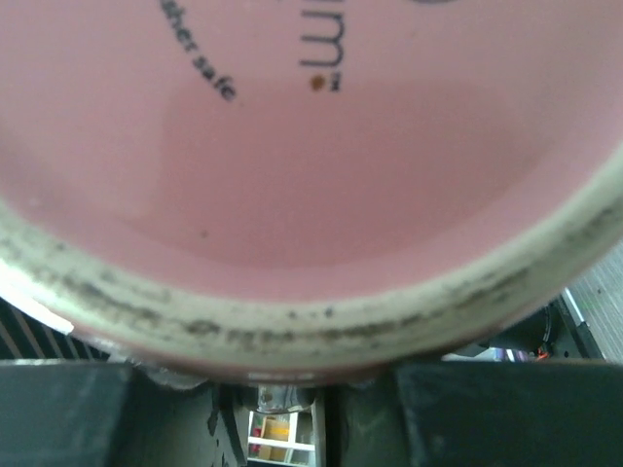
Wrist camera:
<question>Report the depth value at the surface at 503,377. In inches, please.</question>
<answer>approx. 1.3 inches</answer>
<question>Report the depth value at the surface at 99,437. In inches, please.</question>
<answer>approx. 1.2 inches</answer>
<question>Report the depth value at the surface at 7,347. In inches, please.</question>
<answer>approx. 88.0 inches</answer>
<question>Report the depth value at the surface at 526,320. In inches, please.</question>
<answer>approx. 16.1 inches</answer>
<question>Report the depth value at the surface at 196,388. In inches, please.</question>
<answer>approx. 1.6 inches</answer>
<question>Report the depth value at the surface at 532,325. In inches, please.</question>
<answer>approx. 16.2 inches</answer>
